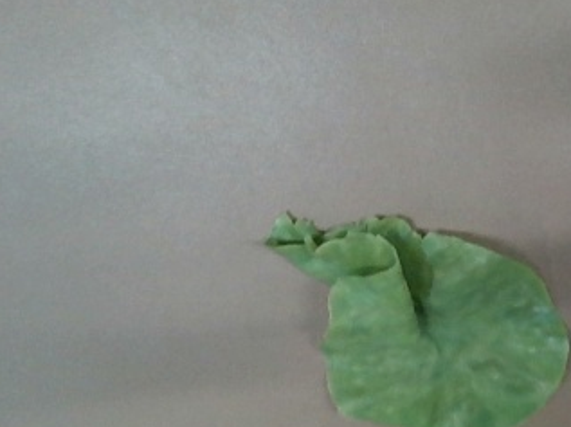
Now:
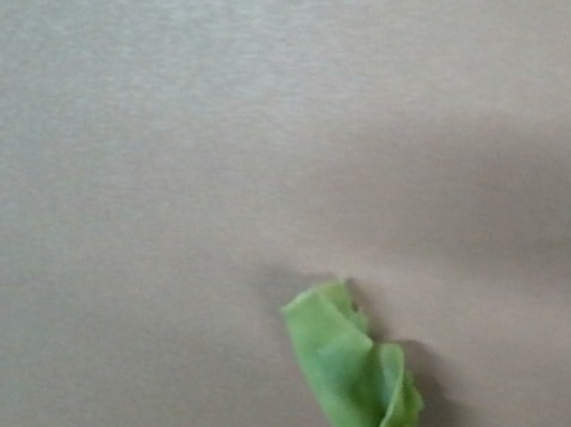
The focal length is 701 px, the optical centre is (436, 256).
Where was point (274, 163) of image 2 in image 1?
[334, 130]
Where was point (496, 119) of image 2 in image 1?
[428, 64]
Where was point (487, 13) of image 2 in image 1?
[402, 16]
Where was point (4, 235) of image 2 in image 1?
[222, 221]
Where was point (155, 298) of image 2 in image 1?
[305, 220]
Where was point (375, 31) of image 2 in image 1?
[355, 47]
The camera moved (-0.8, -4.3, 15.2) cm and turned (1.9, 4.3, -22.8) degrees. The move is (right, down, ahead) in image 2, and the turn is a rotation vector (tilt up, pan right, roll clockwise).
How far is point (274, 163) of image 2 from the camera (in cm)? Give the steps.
Same point in image 1: (334, 130)
Lens distortion: small
With the camera's turn undone = (334, 130) rotated by (-1.9, -4.3, 22.8) degrees = (335, 112)
Disparity in x = 335 − 274 = 61 px
Pixels from centre = 335 − 436 = -101 px
Depth = (focal length × move right − pixels from centre × move ahead) ÷ disparity = (701 × (-0.8) − (-101) × 15.2) ÷ 61 = (-560.8 − (-1535.2)) ÷ 61 = 974.4 ÷ 61 = 16.0 cm
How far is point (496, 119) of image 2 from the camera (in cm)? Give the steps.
Same point in image 1: (428, 64)
Lens distortion: small
With the camera's turn undone = (428, 64) rotated by (-1.9, -4.3, 22.8) degrees = (447, 90)
Disparity in x = 447 − 496 = -49 px
Pixels from centre = 447 − 436 = 11 px
Depth = (focal length × move right − pixels from centre × move ahead) ÷ disparity = (701 × (-0.8) − 11 × 15.2) ÷ (-49) = (-560.8 − 167.2) ÷ (-49) = -728 ÷ (-49) = 14.9 cm
